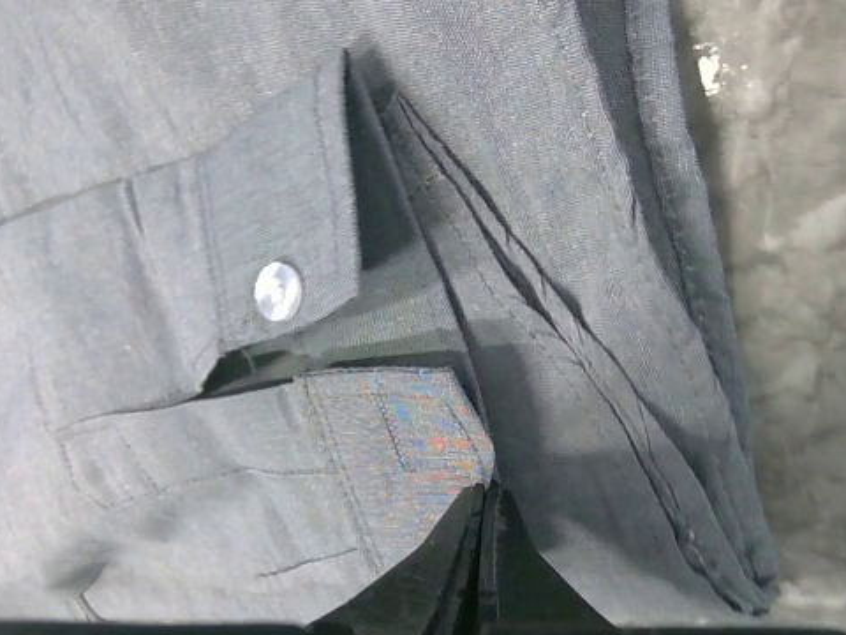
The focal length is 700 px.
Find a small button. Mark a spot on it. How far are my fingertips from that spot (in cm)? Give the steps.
Where the fingertips would meet: at (486, 505), depth ≈ 14.9 cm
Small button: at (279, 290), depth ≈ 14.3 cm
Forward = object depth - fingertip depth = 14.3 - 14.9 = -0.6 cm
Right of the fingertips ≈ -4.3 cm
Down from the fingertips ≈ -4.5 cm
Total distance = √(forward² + right² + down²) = √((-0.6)² + (-4.3)² + (-4.5)²) = 6.3 cm
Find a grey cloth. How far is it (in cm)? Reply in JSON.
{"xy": [487, 212], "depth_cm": 13.2}
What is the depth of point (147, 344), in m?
0.185
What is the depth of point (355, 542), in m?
0.183
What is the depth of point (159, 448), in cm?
19.7
